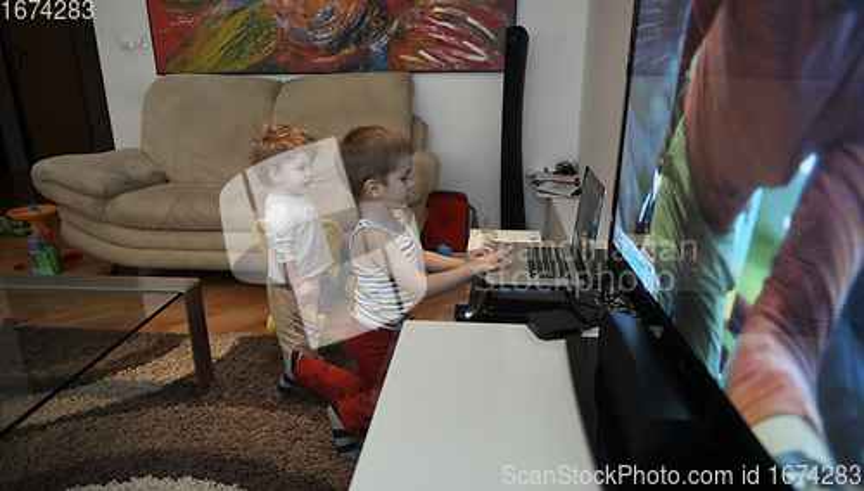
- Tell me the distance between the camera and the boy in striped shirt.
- Around 5.1 feet
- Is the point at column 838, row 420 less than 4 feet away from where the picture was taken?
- Yes
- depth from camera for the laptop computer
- Around 5.3 feet
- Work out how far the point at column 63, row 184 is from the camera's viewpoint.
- Around 8.5 feet
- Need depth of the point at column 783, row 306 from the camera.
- Around 2.3 feet
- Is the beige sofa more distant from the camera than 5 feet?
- Yes
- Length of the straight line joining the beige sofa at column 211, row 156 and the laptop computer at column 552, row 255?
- Around 6.8 feet
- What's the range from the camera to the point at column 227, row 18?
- Around 10.6 feet
